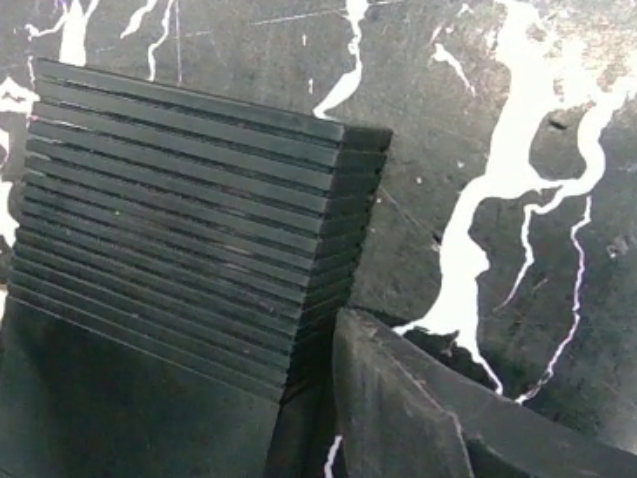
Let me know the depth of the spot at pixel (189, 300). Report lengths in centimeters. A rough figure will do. 14 centimeters
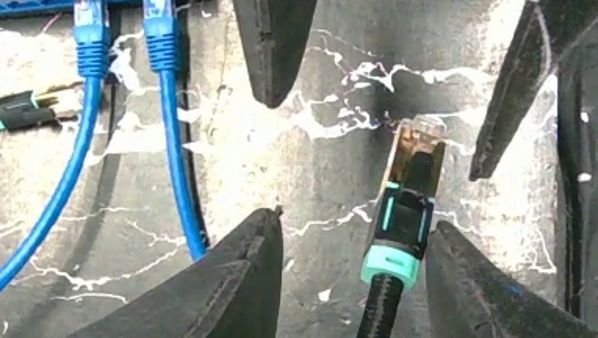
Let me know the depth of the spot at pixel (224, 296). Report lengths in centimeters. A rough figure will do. 10 centimeters
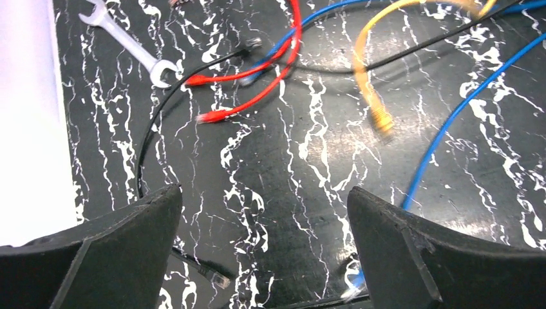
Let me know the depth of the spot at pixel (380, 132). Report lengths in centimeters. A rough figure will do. 35 centimeters
